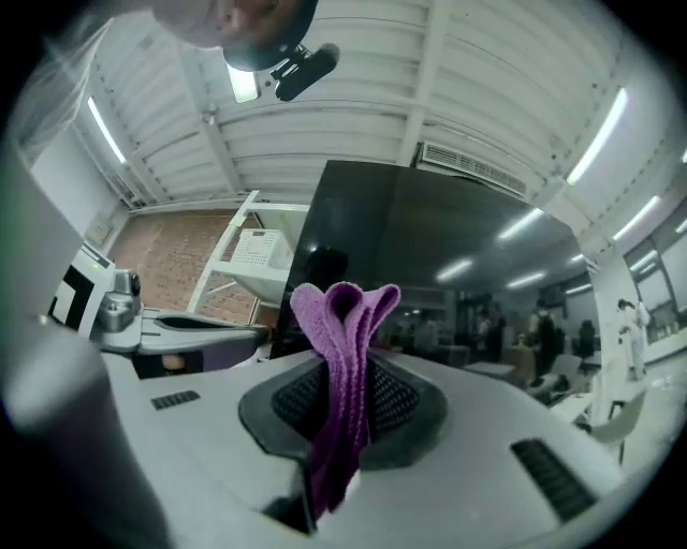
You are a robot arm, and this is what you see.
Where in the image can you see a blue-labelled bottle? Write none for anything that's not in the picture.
none
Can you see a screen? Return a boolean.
True
